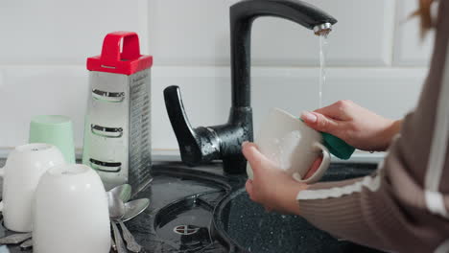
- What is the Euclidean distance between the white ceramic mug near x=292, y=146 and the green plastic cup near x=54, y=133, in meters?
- 0.378 meters
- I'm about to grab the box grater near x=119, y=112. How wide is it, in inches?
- 3.8 inches
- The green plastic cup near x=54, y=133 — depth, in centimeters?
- 133.6 centimeters
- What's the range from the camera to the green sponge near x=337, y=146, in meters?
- 1.240 meters
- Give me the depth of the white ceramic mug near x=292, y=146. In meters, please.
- 1.198 meters
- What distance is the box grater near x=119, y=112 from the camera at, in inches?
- 52.1 inches
